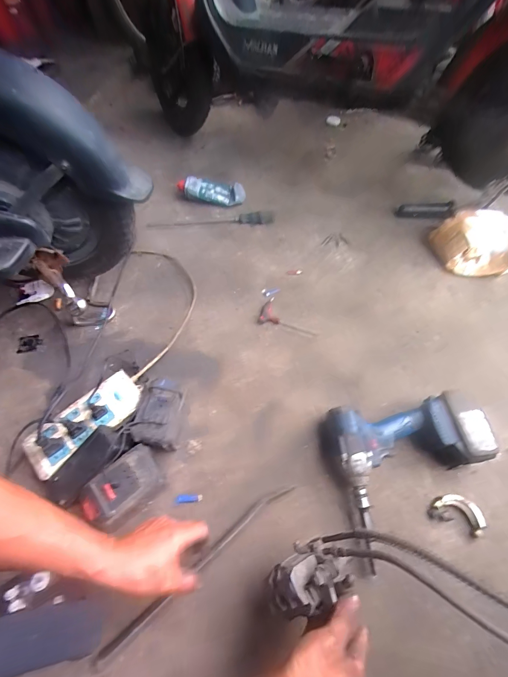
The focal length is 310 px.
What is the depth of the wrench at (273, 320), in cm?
69.0
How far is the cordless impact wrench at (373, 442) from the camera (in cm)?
49.7
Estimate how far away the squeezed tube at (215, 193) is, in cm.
88.5
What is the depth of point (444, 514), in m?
0.48
